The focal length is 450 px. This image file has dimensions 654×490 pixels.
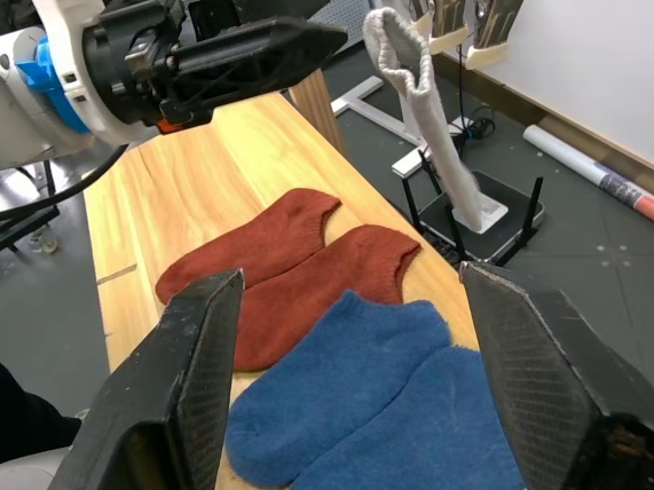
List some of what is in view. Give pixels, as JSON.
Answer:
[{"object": "light grey sock", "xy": [425, 109]}]

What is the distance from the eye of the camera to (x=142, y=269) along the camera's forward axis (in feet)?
1.510

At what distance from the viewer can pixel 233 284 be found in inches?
3.74

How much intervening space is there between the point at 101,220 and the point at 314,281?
314mm

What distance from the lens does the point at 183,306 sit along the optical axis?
7.8 centimetres

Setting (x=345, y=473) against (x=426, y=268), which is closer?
(x=345, y=473)

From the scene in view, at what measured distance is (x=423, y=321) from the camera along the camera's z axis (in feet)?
1.059

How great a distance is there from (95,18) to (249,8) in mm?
76

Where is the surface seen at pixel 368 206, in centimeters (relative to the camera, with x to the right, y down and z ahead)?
(3.9, -3.7, 43.1)

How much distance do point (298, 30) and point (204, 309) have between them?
13.7 centimetres

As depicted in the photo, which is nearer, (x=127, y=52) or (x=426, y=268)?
(x=127, y=52)

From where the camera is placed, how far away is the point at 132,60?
0.182 metres

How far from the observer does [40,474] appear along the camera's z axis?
353 millimetres

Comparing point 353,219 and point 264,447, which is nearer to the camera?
point 264,447

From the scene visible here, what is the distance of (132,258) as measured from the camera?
477mm

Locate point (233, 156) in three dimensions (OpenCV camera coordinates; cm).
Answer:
(-11.7, -11.1, 55.3)

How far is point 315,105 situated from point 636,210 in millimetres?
832

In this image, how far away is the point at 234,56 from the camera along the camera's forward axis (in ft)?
0.576
